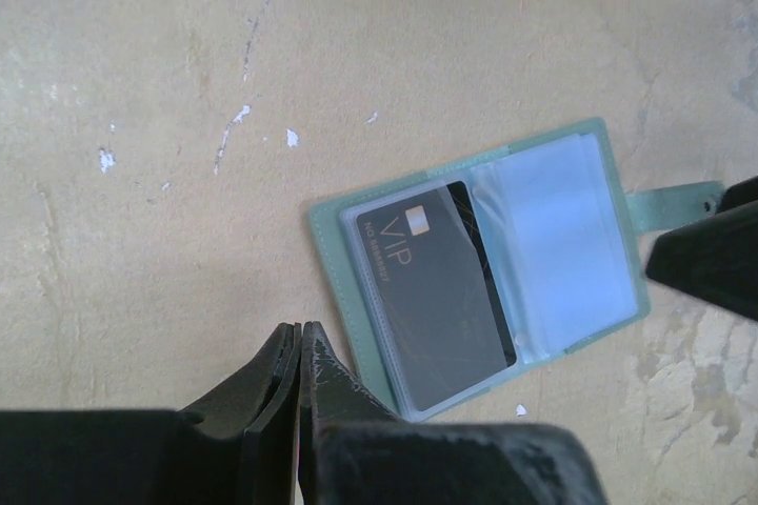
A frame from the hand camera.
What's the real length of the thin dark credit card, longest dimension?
It's 8.7cm long.

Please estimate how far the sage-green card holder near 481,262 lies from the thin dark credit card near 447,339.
It comes to 3.7cm.

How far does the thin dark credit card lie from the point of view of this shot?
Depth: 19.5cm.

